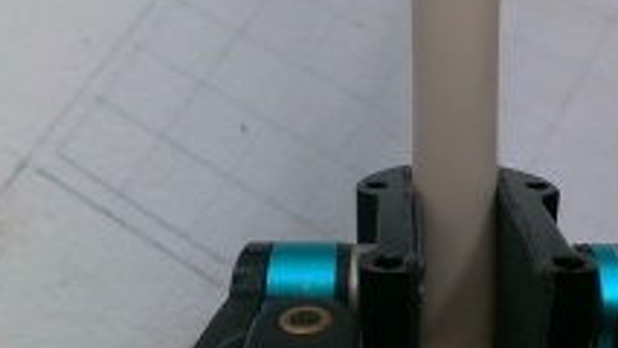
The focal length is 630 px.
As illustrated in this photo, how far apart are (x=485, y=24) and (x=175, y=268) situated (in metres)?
0.118

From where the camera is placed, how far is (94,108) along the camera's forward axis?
0.195 m

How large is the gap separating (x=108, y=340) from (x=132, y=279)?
16 mm

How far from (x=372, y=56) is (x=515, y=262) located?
0.113 metres

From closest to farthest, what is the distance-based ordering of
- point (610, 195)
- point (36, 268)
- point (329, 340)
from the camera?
point (329, 340)
point (610, 195)
point (36, 268)

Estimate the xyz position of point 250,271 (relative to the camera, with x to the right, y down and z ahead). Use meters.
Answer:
(-0.007, 0.012, 0.081)

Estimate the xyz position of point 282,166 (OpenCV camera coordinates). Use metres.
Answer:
(-0.007, -0.002, 0.179)

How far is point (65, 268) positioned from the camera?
0.179 m

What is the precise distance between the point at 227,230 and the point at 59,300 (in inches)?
1.88

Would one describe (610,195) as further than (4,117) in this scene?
No

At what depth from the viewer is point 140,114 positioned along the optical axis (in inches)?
7.55

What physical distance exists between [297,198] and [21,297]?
7.8cm

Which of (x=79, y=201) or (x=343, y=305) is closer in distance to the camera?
(x=343, y=305)

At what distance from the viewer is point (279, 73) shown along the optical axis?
0.189 meters

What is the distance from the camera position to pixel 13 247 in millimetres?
184

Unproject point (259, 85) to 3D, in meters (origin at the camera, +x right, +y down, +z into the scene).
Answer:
(-0.014, -0.026, 0.189)

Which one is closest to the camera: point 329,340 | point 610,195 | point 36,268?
point 329,340

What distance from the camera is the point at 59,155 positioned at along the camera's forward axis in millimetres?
191

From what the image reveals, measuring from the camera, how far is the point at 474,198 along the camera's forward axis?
0.090 meters

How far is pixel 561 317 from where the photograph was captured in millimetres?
71

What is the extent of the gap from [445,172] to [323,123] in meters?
0.096

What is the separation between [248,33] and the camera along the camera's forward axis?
0.195m

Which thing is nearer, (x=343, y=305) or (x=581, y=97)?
(x=343, y=305)
